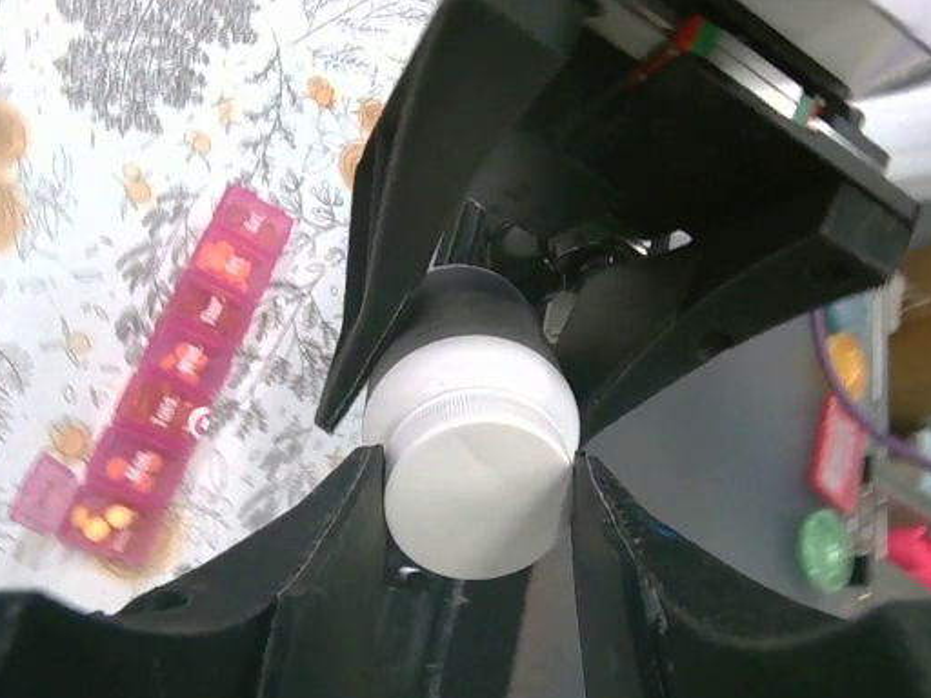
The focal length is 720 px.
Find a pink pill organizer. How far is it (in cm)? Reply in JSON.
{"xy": [108, 517], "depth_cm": 32.9}
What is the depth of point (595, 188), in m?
0.17
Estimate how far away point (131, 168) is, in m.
0.38
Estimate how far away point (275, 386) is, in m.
0.40
